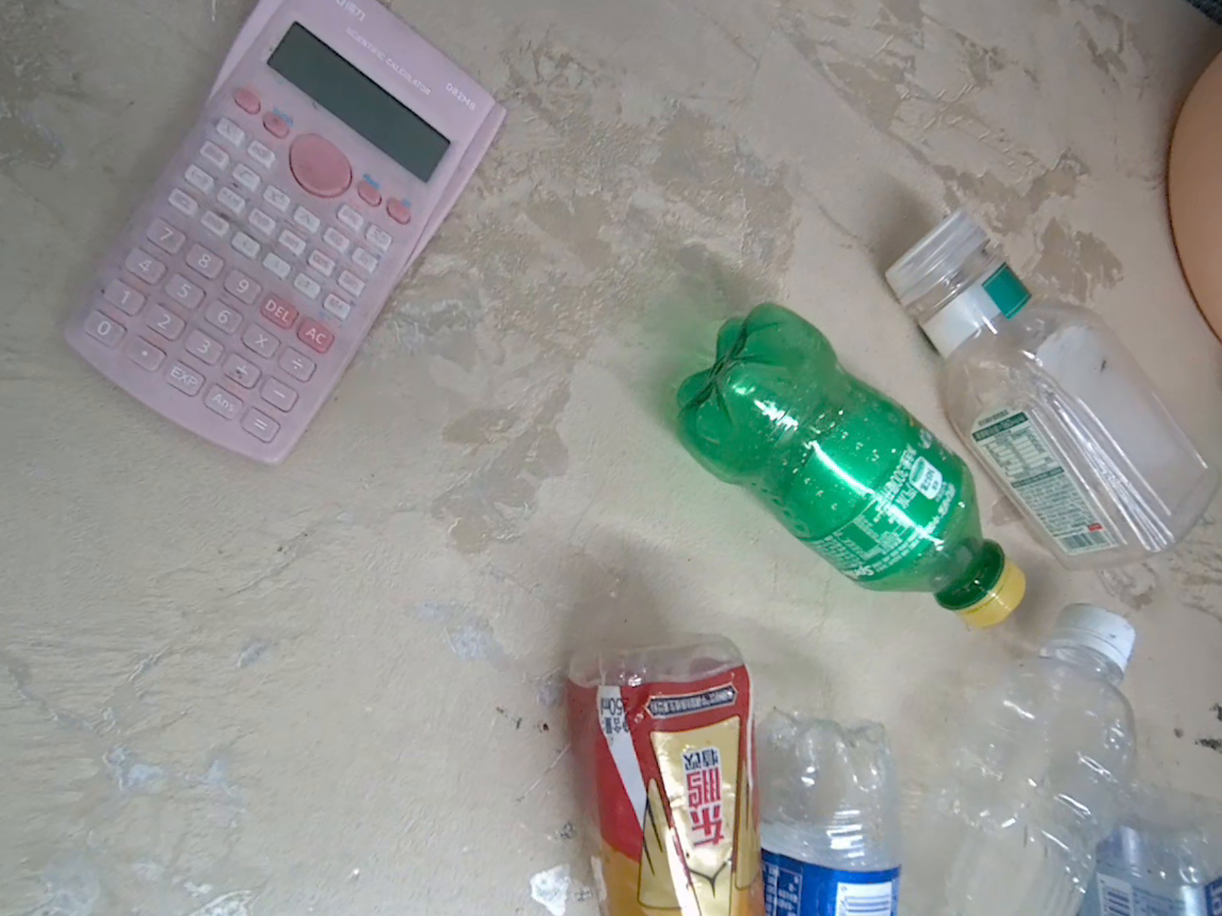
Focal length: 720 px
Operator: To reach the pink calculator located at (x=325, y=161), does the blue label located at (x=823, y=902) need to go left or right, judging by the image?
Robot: left
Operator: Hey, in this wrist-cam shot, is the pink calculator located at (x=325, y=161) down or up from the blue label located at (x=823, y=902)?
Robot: up
